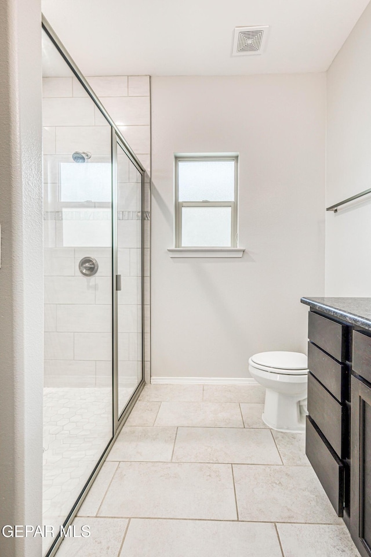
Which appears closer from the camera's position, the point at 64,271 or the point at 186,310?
the point at 64,271

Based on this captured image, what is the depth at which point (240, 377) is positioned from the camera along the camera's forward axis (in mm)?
2828

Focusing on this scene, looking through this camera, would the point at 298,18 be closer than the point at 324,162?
Yes

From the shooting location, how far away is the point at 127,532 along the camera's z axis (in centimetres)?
129

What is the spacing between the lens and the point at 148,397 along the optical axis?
2.58 m

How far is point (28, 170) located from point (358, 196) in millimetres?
1853

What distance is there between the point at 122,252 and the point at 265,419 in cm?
142

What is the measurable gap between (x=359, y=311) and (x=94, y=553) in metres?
1.27

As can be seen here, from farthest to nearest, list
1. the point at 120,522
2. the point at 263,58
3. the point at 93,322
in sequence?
the point at 263,58
the point at 93,322
the point at 120,522

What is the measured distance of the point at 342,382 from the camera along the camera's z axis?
121 centimetres

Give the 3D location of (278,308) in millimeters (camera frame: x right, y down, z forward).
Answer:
(766, 246, 2779)

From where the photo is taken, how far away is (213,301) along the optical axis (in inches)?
110

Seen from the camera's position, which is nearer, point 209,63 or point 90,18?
point 90,18

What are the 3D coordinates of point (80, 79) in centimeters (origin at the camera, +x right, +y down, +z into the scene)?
(-45, -84, 143)

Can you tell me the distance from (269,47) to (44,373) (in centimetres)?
252

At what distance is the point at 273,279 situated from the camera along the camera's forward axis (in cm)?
277

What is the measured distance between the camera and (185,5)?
1983mm

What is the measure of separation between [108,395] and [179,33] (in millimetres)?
2322

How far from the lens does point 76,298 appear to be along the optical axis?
4.80 feet

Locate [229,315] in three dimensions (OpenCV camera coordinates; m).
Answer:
(0.37, 0.31, 2.80)

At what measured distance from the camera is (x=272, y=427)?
6.94ft

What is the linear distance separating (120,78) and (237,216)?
58.2 inches

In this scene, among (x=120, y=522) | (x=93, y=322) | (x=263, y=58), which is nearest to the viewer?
(x=120, y=522)
